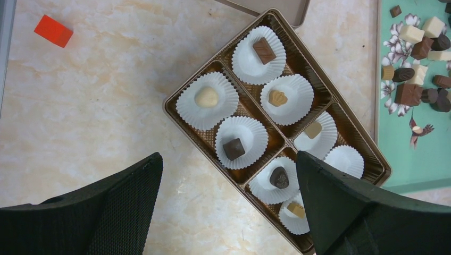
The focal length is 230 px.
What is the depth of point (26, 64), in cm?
29.6
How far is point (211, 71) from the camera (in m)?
0.32
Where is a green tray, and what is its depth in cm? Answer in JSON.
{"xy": [420, 163], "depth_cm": 44.1}
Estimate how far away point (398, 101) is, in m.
0.41
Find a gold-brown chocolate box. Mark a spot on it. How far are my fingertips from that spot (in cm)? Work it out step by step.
Where the fingertips would meet: at (229, 157), depth ≈ 14.9 cm
Gold-brown chocolate box: at (301, 65), depth ≈ 33.8 cm
Ahead = object depth − fingertip depth = 33.8 − 14.9 = 18.9 cm
Right of the fingertips ≈ 10.6 cm
Down from the fingertips ≈ -11.2 cm
Straight-line distance = √(ahead² + right² + down²) = √(18.9² + 10.6² + (-11.2)²) = 24.4 cm
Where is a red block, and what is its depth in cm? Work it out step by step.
Location: (49, 29)
Edge pixels: (48, 39), (58, 23)
Apparent size = √((58 − 48)² + (39 − 23)²) = 19 px
Real size ≈ 2.4 cm
Depth = focal length × real size ÷ apparent size = 230 × 2.4 ÷ 19 = 29.1 cm
